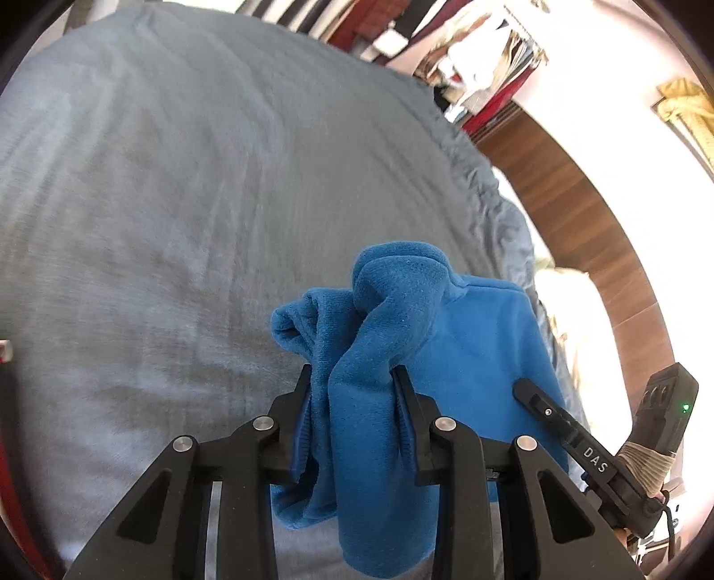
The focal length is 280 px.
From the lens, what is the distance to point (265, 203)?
266 millimetres

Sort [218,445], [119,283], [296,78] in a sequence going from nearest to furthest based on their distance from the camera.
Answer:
[218,445] < [119,283] < [296,78]

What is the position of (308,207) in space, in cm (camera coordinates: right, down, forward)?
(-5.3, -11.0, 30.1)

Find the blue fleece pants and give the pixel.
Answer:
(469,338)

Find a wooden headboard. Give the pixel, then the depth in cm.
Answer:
[580, 214], 87.8 cm

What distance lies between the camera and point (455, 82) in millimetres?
1029

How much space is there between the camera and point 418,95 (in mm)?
999

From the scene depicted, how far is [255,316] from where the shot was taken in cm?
21.3

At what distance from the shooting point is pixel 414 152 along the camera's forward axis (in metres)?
0.621

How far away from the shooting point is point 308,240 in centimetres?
28.0

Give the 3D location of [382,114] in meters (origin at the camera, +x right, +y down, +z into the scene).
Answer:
(0.078, -0.526, 0.633)

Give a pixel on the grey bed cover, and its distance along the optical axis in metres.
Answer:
(178, 200), 0.206 metres

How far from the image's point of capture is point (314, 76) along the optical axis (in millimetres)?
525

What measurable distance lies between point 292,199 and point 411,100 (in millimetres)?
1021

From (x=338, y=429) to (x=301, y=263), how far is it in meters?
0.196

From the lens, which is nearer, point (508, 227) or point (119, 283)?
point (119, 283)

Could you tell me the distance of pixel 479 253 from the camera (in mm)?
554

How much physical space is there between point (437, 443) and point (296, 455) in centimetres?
4.1

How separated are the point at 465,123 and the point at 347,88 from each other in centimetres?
111.1

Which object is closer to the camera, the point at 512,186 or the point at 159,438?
the point at 159,438
